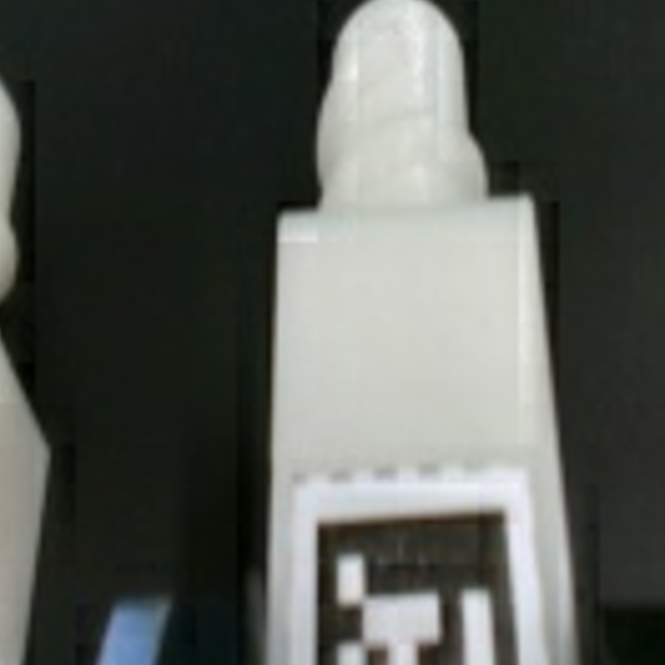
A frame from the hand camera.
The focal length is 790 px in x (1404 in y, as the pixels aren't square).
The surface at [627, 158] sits 5 inches from the camera.
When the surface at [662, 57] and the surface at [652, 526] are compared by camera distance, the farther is the surface at [662, 57].
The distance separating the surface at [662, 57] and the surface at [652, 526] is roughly 2 inches.
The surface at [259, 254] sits 5 inches from the camera.
